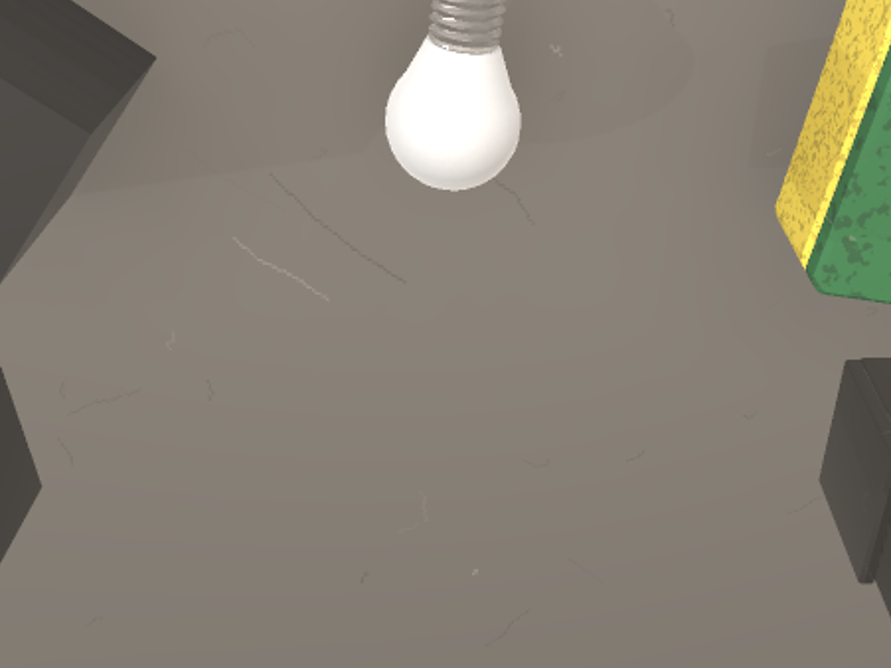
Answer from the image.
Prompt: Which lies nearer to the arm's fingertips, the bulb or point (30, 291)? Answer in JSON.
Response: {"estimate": "bulb"}

